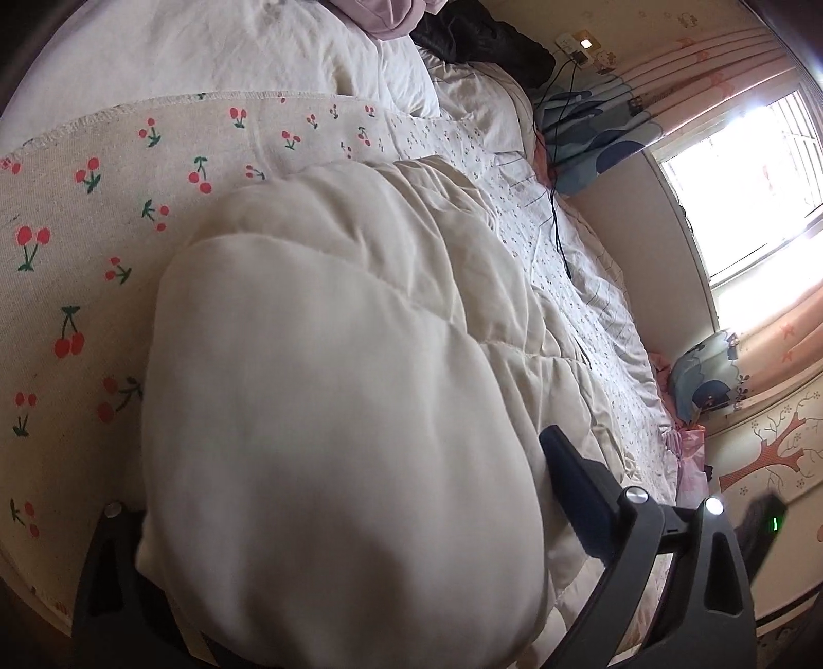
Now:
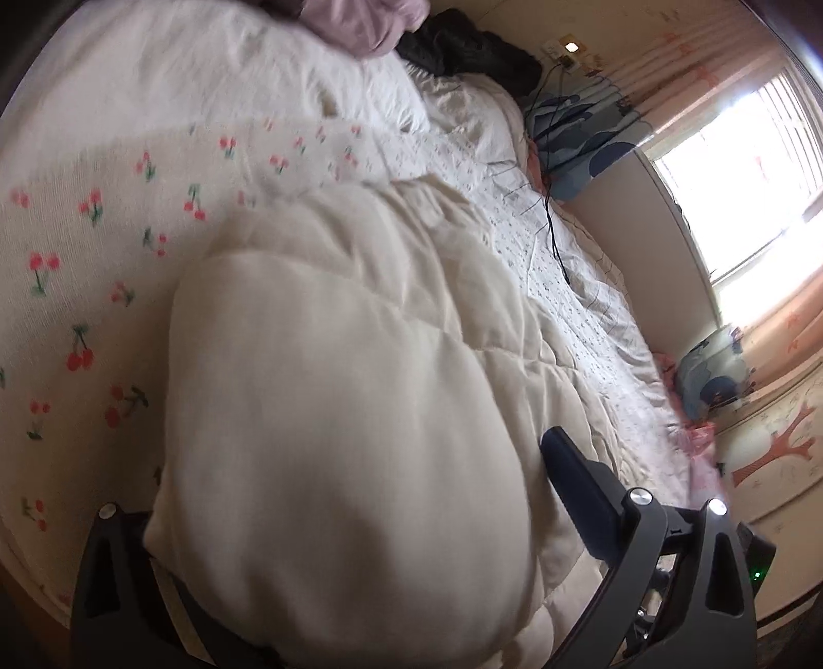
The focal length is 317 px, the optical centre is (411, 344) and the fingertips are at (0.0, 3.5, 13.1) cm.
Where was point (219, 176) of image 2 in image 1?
[227, 147]
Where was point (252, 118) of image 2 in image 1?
[265, 89]
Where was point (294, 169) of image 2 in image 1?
[305, 145]
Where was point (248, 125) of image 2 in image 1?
[260, 96]
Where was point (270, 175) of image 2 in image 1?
[281, 149]
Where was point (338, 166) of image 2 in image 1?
[350, 145]
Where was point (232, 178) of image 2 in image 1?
[240, 150]
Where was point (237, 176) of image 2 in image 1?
[246, 149]
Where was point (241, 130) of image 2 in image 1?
[252, 101]
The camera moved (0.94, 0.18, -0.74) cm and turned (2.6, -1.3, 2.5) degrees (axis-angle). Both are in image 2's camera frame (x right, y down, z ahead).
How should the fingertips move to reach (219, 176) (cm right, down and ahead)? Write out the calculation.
In image 1: (227, 147)
Lens distortion: large, but it has little effect on this depth
Without the rotation = (227, 147) rotated by (-2.6, 1.3, -2.5) degrees = (233, 176)
Shift in x = 233 - 219 = 14 px
Pixels from centre = 233 - 411 = -178 px
Depth = (focal length × move right - pixels from centre × move ahead) / shift = (317 × 0.94 - (-178) × (-0.74)) / 14 = (297.98 - 131.72) / 14 = 166.26 / 14 = 11.9 cm
Right of the camera ≈ -9.4 cm
Down from the camera ≈ -8.2 cm
From the fingertips = (right, down, depth) - fingertips = (-9.4, -8.2, 11.9) - (0.0, 3.5, 13.1) = (-9.4, -11.7, -1.2) cm
If I closed now, would that point be between the fingertips? no
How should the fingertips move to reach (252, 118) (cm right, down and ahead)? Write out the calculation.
In image 1: (265, 89)
Lens distortion: large, but it has little effect on this depth
Without the rotation = (265, 89) rotated by (-2.6, 1.3, -2.5) degrees = (268, 120)
Shift in x = 268 - 252 = 16 px
Pixels from centre = 268 - 411 = -143 px
Depth = (focal length × move right - pixels from centre × move ahead) / shift = (317 × 0.94 - (-143) × (-0.74)) / 16 = (297.98 - 105.82) / 16 = 192.16 / 16 = 12.0 cm
Right of the camera ≈ -8.4 cm
Down from the camera ≈ -11.9 cm
From the fingertips = (right, down, depth) - fingertips = (-8.4, -11.9, 12.0) - (0.0, 3.5, 13.1) = (-8.4, -15.4, -1.1) cm
If I closed now, would that point be between the fingertips? no
